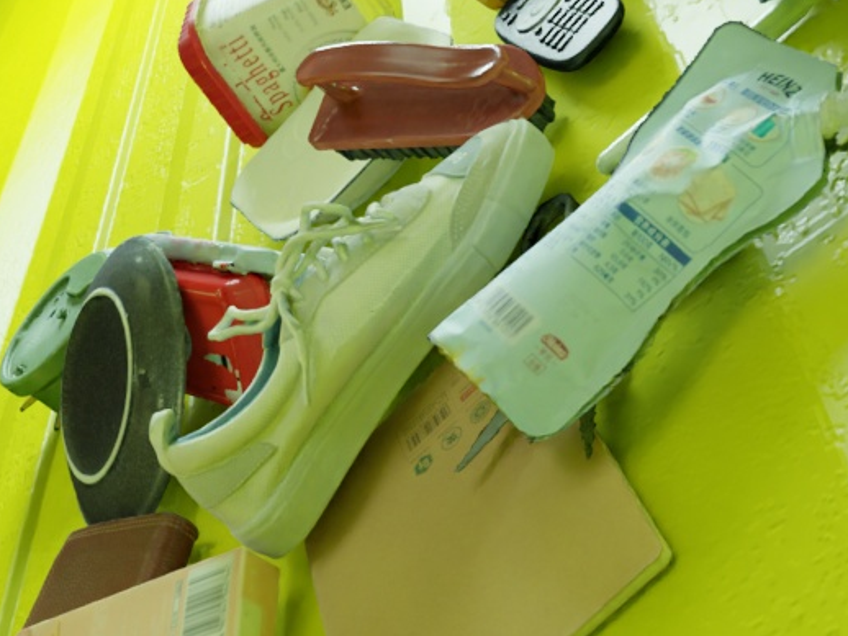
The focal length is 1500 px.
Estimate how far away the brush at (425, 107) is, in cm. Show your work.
Edges: (297, 80), (544, 80)
True size parallel to the image plane ≈ 13.2 cm
Size in pixels = 544 - 297 = 247 px
Distance = focal length · true size / size in pixels = 1500 · 13.2 / 247 = 80.2 cm
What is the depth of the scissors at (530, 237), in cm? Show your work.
Edges: (572, 196), (587, 454)
True size parallel to the image plane ≈ 11.0 cm
Size in pixels = √((587 - 572)² + (454 - 196)²) = 258 px
Distance = focal length · true size / size in pixels = 1500 · 11.0 / 258 = 64.0 cm
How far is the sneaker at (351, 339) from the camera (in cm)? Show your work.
Edges: (515, 120), (215, 519)
True size parallel to the image plane ≈ 23.4 cm
Size in pixels = √((515 - 215)² + (519 - 120)²) = 499 px
Distance = focal length · true size / size in pixels = 1500 · 23.4 / 499 = 70.3 cm
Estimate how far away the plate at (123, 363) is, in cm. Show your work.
Edges: (137, 237), (104, 522)
True size parallel to the image plane ≈ 16.5 cm
Size in pixels = √((137 - 104)² + (522 - 237)²) = 287 px
Distance = focal length · true size / size in pixels = 1500 · 16.5 / 287 = 86.2 cm
